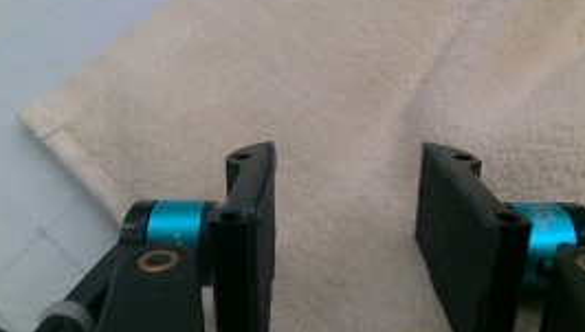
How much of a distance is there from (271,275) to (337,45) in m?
0.088

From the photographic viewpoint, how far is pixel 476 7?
160 millimetres

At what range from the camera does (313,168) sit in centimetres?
12.3

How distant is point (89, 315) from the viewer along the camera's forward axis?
6.7 centimetres

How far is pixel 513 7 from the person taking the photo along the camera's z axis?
0.153m

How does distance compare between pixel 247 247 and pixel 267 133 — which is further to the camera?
pixel 267 133

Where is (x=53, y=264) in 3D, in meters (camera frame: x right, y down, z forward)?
(-0.060, 0.025, 0.122)

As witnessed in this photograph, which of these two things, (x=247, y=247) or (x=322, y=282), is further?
(x=322, y=282)

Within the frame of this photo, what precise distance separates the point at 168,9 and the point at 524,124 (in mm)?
114

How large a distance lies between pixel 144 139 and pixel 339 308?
0.246 ft

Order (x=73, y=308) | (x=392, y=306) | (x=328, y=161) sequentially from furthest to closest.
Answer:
(x=328, y=161) → (x=392, y=306) → (x=73, y=308)

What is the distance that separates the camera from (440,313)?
0.095 metres

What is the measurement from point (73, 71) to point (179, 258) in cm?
9.9

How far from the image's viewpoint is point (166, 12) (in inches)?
6.15

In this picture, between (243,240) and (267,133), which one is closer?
(243,240)

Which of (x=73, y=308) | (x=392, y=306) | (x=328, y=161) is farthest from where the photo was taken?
(x=328, y=161)

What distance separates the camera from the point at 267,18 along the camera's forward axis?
15.7cm

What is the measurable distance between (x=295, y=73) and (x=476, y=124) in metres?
0.056

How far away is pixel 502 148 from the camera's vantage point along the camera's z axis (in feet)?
0.378

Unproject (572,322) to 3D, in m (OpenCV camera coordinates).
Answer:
(0.036, 0.020, 0.061)

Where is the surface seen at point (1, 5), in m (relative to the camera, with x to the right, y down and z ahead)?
(-0.094, -0.052, 0.154)

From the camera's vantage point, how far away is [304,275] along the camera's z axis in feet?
0.339

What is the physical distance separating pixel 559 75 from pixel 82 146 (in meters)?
0.135
